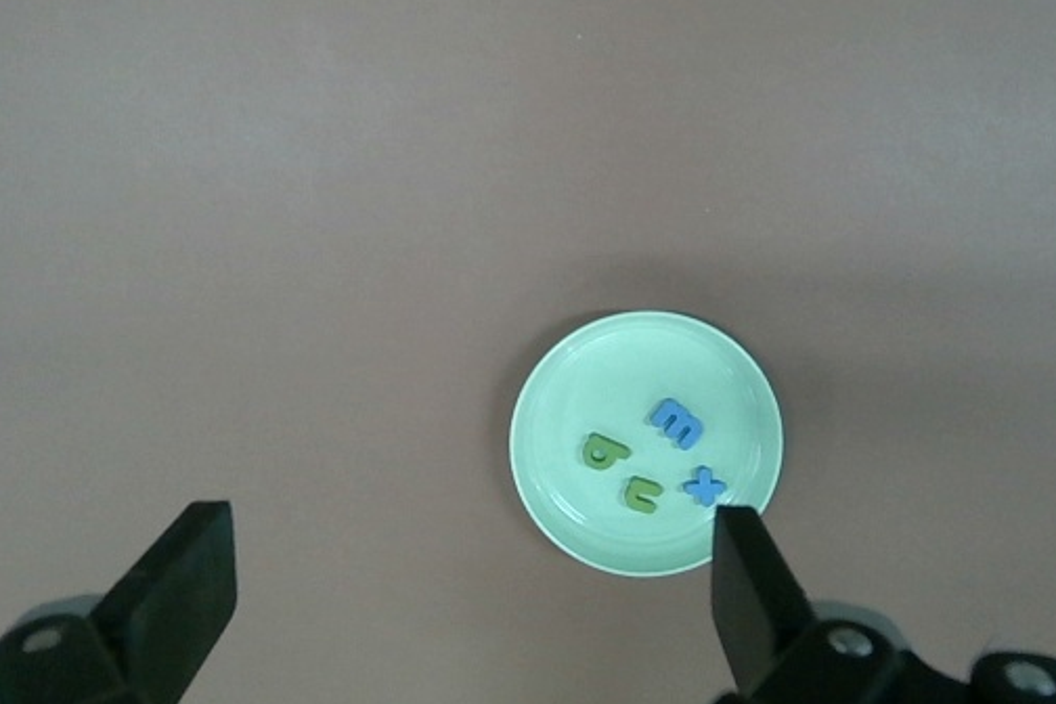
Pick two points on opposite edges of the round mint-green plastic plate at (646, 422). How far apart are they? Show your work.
True size ≈ 20.1 cm
Edges: (545, 533), (743, 349)
Apparent size = √((743 − 545)² + (533 − 349)²) = 270 px
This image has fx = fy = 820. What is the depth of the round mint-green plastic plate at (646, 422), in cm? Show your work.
Distance = focal length × true size / apparent size = 820 × 20.1 / 270 = 61.0 cm
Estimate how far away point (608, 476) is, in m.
0.619
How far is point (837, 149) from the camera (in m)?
0.608
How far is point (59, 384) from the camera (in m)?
0.618
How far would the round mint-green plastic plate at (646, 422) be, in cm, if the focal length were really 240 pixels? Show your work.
Distance = focal length × true size / apparent size = 240 × 20.1 / 270 = 17.9 cm
